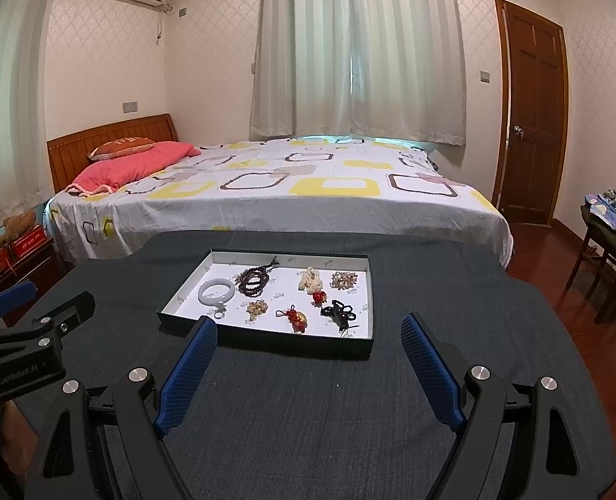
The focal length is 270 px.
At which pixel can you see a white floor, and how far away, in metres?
(183, 294), 0.443 metres

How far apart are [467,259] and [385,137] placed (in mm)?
1512

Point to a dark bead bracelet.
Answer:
(253, 278)

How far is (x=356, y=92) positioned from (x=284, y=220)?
1505mm

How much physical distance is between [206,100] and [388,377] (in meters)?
2.412

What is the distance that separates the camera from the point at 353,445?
22.4 centimetres

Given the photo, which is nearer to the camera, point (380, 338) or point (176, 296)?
point (380, 338)

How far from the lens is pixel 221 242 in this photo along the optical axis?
675mm

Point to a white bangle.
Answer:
(217, 292)

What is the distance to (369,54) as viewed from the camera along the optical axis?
59.41 inches

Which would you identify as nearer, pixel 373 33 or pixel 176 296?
pixel 176 296

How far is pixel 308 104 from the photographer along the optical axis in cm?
177.7

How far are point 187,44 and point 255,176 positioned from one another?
192.6 cm

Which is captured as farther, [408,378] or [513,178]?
[513,178]

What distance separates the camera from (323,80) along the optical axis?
1.671 meters

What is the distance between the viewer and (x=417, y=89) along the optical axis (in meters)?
1.547

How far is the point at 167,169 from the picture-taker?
134.3 centimetres

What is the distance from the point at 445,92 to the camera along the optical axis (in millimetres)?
1531

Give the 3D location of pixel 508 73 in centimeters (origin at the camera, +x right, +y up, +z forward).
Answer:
(160.2, 140.6, 133.2)

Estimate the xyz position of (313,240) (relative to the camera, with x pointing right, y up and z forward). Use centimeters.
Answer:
(1.4, 2.3, 65.7)
